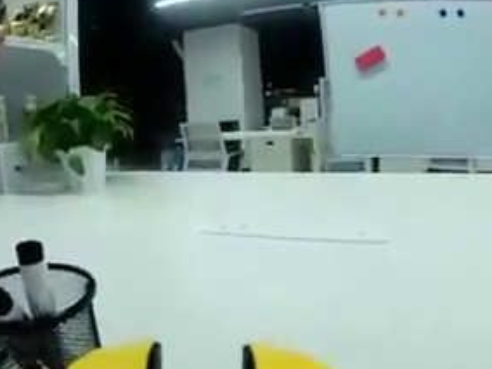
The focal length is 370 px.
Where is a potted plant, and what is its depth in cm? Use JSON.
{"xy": [75, 129], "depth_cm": 99.7}
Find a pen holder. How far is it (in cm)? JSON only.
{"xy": [28, 350], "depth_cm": 15.5}
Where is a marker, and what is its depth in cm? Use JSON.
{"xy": [33, 262], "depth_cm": 15.4}
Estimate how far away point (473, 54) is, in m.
0.979
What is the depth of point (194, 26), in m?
6.033
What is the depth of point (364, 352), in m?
0.247
